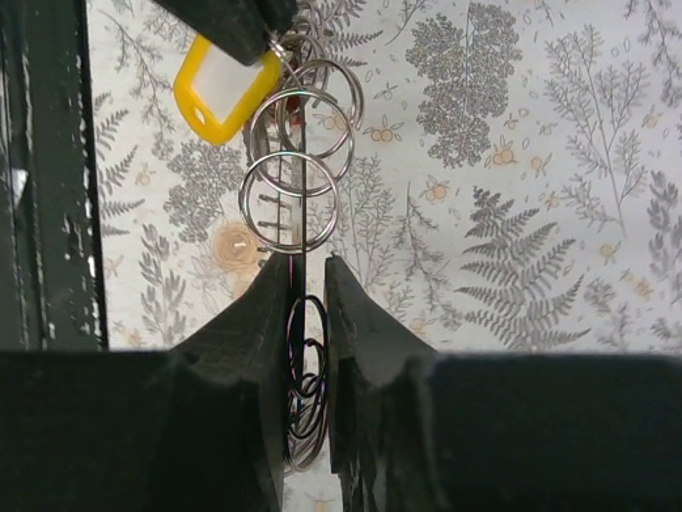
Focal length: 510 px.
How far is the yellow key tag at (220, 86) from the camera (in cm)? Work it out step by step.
Real span: about 2.2 cm
Edge pixels: (181, 67), (258, 106)
Apparent span = sqrt((258 - 181)^2 + (106 - 67)^2) = 86 px
Depth = focal length * real span / apparent span = 510 * 2.2 / 86 = 13.0 cm
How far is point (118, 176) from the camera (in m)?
0.406
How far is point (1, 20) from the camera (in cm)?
40.4
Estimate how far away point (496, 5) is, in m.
0.402
